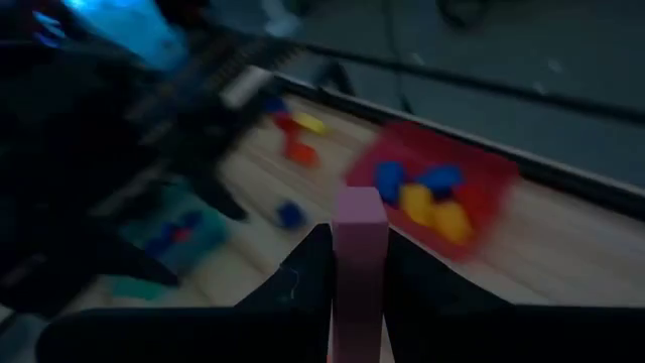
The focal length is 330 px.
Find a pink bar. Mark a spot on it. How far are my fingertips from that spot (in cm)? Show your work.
Where the fingertips would meet: pixel (356, 238), depth ≈ 10.9 cm
Pink bar: pixel (359, 223), depth ≈ 8.1 cm
Ahead = object depth - fingertip depth = 8.1 - 10.9 = -2.8 cm
Right of the fingertips ≈ -0.2 cm
Down from the fingertips ≈ -0.9 cm
Straight-line distance = sqrt(ahead^2 + right^2 + down^2) = sqrt((-2.8)^2 + (-0.2)^2 + (-0.9)^2) = 2.9 cm
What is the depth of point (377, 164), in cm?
47.7
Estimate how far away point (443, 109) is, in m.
1.675
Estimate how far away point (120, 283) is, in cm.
47.2
